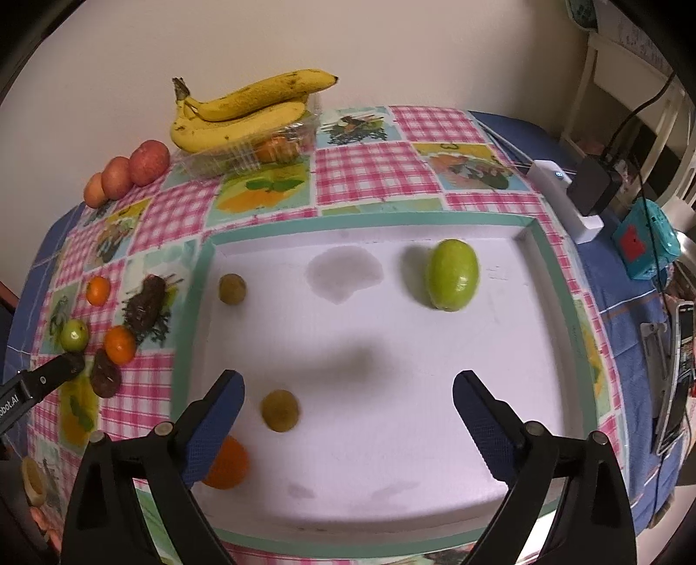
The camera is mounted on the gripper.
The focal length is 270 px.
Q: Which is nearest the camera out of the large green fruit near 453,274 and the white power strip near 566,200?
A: large green fruit
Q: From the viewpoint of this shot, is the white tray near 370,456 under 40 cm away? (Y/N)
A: Y
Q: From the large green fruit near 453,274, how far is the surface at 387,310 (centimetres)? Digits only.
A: 5.4
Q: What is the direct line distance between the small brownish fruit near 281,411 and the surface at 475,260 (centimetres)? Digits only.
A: 15.6
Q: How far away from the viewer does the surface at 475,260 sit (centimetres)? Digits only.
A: 16.4
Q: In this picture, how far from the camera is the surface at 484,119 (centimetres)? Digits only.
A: 32.9
